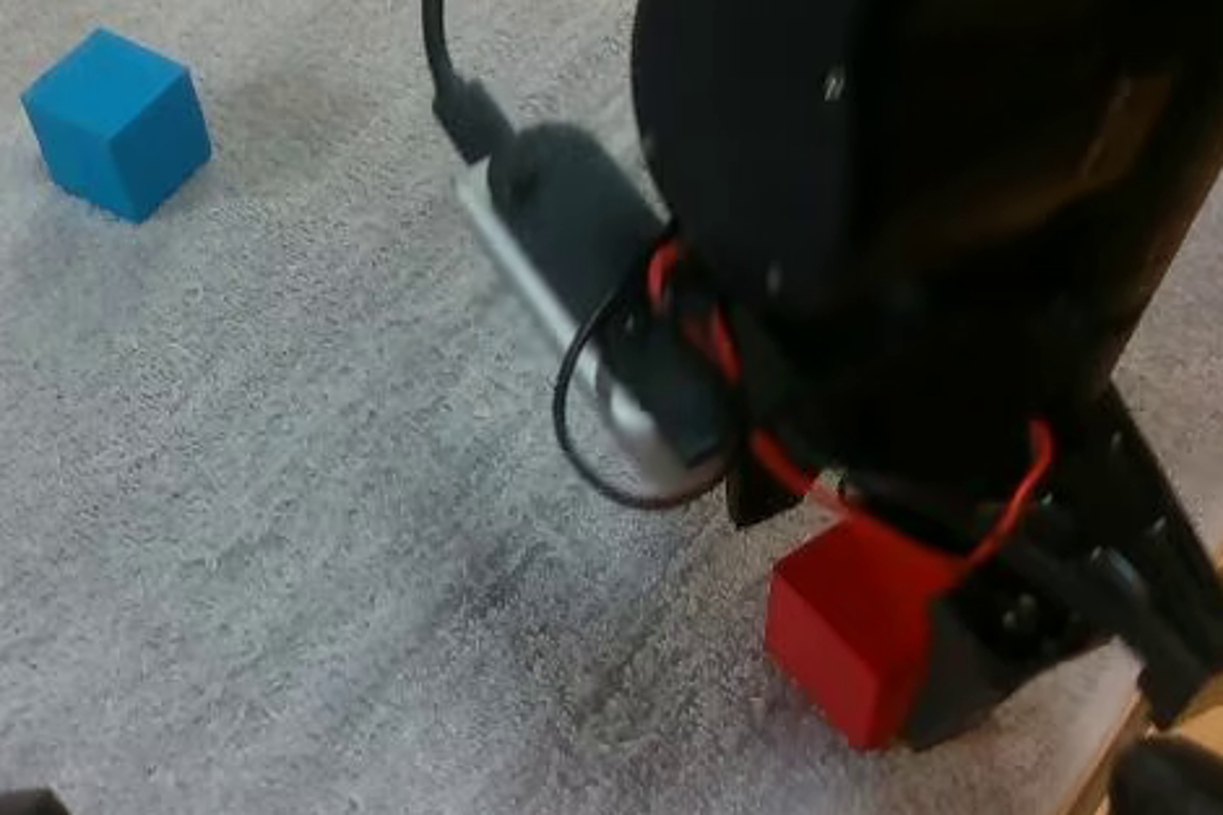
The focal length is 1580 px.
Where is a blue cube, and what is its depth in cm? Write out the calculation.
Location: (118, 123)
Opposite edges: (61, 62), (178, 184)
Apparent size = sqrt((178 - 61)**2 + (184 - 62)**2) = 169 px
Physical size ~ 5.4 cm
Distance from the camera = focal length * physical size / apparent size = 1580 * 5.4 / 169 = 50.5 cm
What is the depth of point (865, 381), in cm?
27.3
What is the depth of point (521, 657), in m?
0.43
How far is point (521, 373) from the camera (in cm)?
48.6
